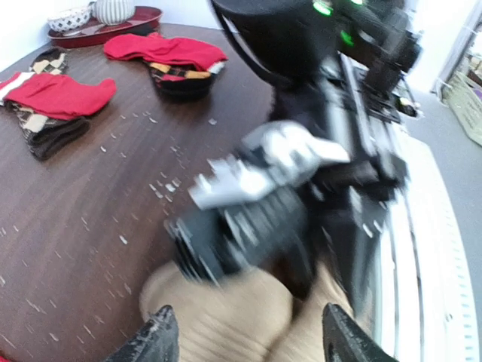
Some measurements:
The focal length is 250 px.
Prompt: Before grasping the plain tan ribbed fabric sock at <231, 323>, does the gripper need to go left?
Response: yes

Prompt: Tell me whether the jaws would still fall short of the plain tan ribbed fabric sock at <231, 323> once pushed 6cm along their axis.
Response: no

Prompt: Report the distance the red sock at <56, 97> lies ahead of the fingertips along the gripper's heading.
Response: 20.8cm

Prompt: The red sock at <56, 97>: how far above or below the gripper axis, as the wrist camera sees it?
Response: 8.9cm up

Prompt: Test item: indicate whether the red sock at <56, 97> is located left or right of the gripper.
Response: left

Prompt: In the picture from the camera on the wrist, what's the up/down difference between the plain tan ribbed fabric sock at <231, 323> and the gripper's direction line?
Response: 5.0cm down

